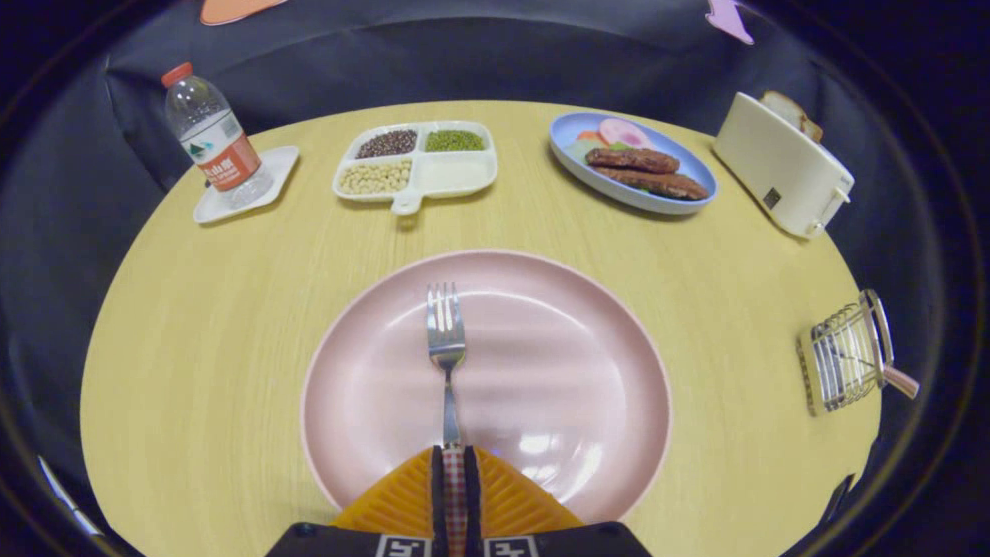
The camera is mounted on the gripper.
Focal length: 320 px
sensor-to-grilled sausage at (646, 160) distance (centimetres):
25.1
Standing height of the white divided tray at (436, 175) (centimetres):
2.1
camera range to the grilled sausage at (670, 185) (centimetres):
24.2
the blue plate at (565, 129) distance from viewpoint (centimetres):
32.1
